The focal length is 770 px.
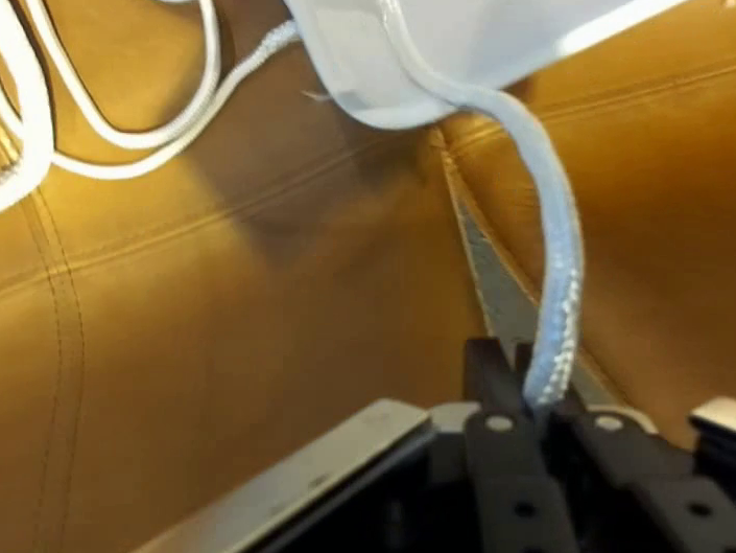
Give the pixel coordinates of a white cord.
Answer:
(563,242)

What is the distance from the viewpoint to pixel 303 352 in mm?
319

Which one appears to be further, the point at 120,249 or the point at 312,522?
the point at 120,249

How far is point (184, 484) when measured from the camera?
29.4cm

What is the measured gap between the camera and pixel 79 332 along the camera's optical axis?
0.373 m

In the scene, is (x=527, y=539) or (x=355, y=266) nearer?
(x=527, y=539)

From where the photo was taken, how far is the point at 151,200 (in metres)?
0.394

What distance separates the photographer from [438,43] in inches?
8.65

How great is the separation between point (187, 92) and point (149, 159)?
0.039m

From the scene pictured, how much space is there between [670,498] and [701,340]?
21.5 cm

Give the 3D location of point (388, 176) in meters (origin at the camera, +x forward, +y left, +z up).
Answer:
(0.365, -0.010, 0.047)

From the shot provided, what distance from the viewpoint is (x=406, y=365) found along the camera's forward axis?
29.2 cm

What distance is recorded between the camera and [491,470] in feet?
0.359

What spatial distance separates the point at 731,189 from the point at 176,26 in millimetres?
270

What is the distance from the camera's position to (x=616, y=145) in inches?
15.20

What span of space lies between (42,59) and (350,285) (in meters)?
0.180

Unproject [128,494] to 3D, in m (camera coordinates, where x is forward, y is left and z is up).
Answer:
(0.300, 0.094, -0.086)

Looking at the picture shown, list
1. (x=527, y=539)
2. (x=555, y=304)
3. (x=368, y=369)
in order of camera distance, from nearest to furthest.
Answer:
(x=527, y=539) < (x=555, y=304) < (x=368, y=369)
